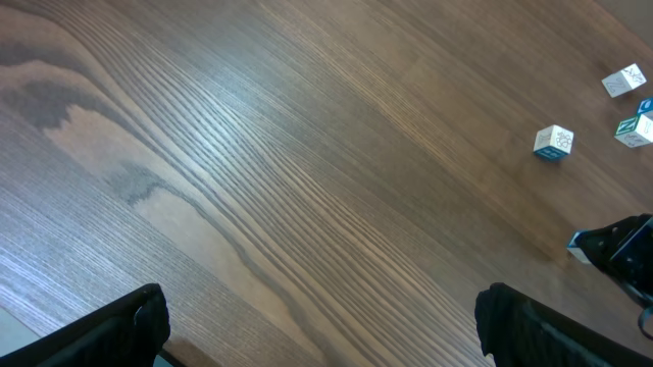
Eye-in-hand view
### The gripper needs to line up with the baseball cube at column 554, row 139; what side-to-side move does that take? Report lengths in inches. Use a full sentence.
The lateral shift required before the jaws line up with the baseball cube at column 554, row 139 is 11.3in right.

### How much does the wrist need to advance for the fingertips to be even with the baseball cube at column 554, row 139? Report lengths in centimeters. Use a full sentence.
Along the gripper's pointing direction, the baseball cube at column 554, row 139 lies ahead of the fingertips by 32.9cm.

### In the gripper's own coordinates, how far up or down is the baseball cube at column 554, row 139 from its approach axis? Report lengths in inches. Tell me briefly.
Go 2.3in down.

